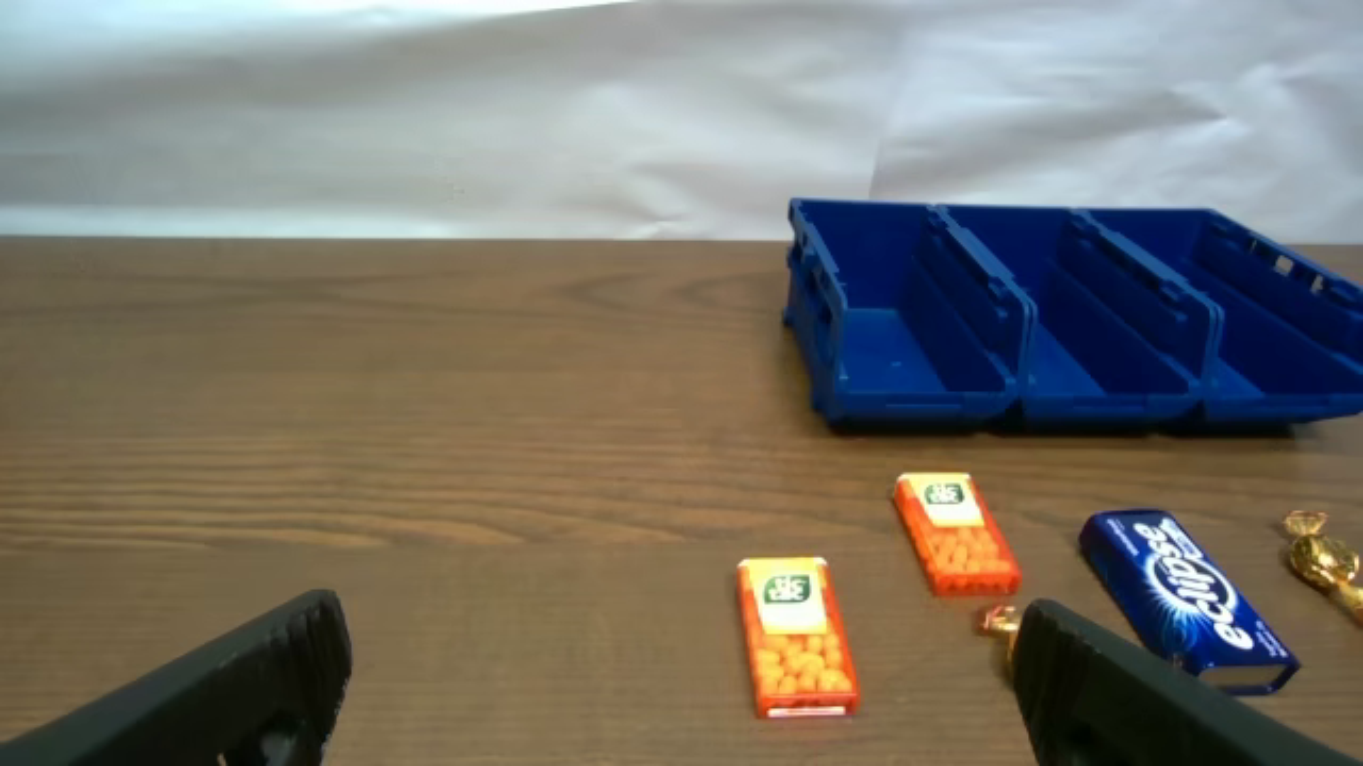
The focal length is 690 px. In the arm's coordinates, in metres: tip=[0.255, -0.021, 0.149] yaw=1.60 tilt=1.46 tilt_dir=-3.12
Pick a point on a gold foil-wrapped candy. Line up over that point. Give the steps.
Gold foil-wrapped candy: pixel (1323, 560)
Going straight down, the gripper lands: below the picture
Gap right in the picture ≈ 0.290 m
Gap up in the picture ≈ 0.170 m
Picture right, in the arm's axes = (cos(yaw), sin(yaw)) = (cos(1.60), sin(1.60)) = (-0.029, 1.000)
Picture up, in the arm's axes = (-sin(yaw), cos(yaw)) = (-1.000, -0.029)
Move = gap right × picture right + gap up × picture up = 0.290 × (-0.029, 1.000) + 0.170 × (-1.000, -0.029) = (-0.178, 0.285) m
New position = tip + move = (0.255, -0.021) + (-0.178, 0.285) = (0.077, 0.264) m
Length of the move = √((-0.178)² + 0.285²) = 0.336 m
Lined up before the move (within 0.02 m)? 0.336 ≥ 0.02, so no
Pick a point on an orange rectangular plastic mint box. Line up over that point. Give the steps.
Orange rectangular plastic mint box: pixel (789, 598)
Going straight down, the gripper lands: below the picture
Gap right in the picture ≈ 0.048 m
Gap up in the picture ≈ 0.128 m
Picture right, in the arm's axes = (cos(yaw), sin(yaw)) = (cos(1.60), sin(1.60)) = (-0.029, 1.000)
Picture up, in the arm's axes = (-sin(yaw), cos(yaw)) = (-1.000, -0.029)
Move = gap right × picture right + gap up × picture up = 0.048 × (-0.029, 1.000) + 0.128 × (-1.000, -0.029) = (-0.129, 0.044) m
New position = tip + move = (0.255, -0.021) + (-0.129, 0.044) = (0.126, 0.023) m
Length of the move = √((-0.129)² + 0.044²) = 0.136 m
Lined up before the move (within 0.02 m)? 0.136 ≥ 0.02, so no
